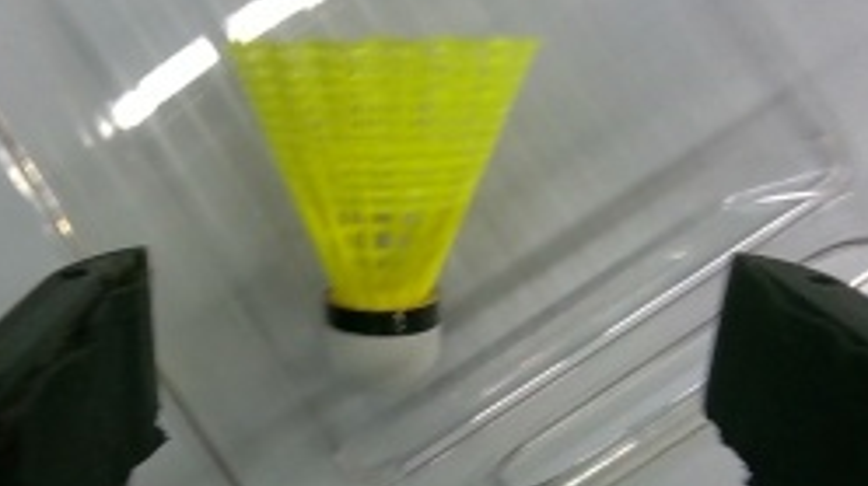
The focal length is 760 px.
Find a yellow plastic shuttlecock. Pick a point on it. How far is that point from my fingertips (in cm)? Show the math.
Where the fingertips would meet: pixel (429, 323), depth ≈ 11.4 cm
Yellow plastic shuttlecock: pixel (383, 110), depth ≈ 14.9 cm
Forward = object depth - fingertip depth = 14.9 - 11.4 = 3.5 cm
Right of the fingertips ≈ -0.6 cm
Down from the fingertips ≈ -3.9 cm
Total distance = √(forward² + right² + down²) = √(3.5² + (-0.6)² + (-3.9)²) = 5.3 cm
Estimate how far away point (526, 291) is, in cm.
19.4
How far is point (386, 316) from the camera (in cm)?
15.6
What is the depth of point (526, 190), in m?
0.19
